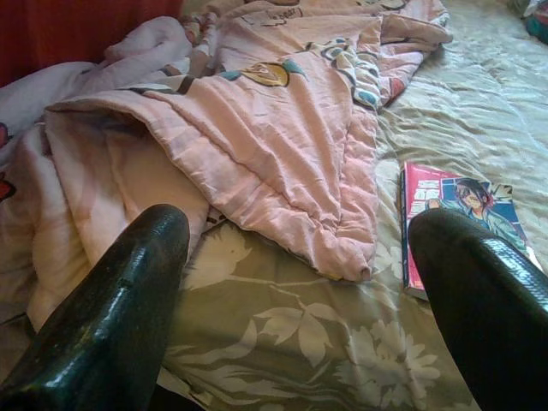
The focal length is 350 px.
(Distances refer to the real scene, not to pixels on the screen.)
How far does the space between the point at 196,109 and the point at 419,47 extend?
1.842 ft

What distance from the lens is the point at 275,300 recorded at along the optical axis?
1.030 feet

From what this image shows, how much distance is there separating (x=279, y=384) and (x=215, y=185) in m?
0.21

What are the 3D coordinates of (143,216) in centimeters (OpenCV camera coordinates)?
(-3.4, 0.3, 9.0)

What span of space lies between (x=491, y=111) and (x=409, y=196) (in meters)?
0.37

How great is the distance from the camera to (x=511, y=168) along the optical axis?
1.674ft

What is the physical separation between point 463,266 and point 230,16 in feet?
2.42

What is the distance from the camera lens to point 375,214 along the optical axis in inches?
14.02

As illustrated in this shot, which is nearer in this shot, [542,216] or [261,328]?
[261,328]

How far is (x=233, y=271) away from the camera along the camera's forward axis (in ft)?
1.04

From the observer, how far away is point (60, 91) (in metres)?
0.38

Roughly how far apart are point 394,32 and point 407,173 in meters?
0.39

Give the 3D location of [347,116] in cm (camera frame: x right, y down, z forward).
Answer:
(9.8, -11.7, 45.3)

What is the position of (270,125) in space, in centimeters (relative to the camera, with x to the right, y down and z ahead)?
(-0.3, -8.9, 38.6)

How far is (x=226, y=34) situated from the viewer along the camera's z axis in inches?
24.68

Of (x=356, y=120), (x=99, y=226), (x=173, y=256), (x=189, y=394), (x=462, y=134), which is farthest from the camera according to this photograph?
(x=462, y=134)

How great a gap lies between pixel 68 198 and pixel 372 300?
0.886ft

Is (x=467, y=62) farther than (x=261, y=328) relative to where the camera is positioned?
Yes

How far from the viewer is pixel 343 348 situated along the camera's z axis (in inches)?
12.14

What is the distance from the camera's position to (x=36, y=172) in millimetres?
259

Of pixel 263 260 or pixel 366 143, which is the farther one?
pixel 366 143

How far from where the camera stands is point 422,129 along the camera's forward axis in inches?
21.22

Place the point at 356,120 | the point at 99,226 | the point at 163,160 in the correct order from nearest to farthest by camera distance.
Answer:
the point at 99,226, the point at 163,160, the point at 356,120
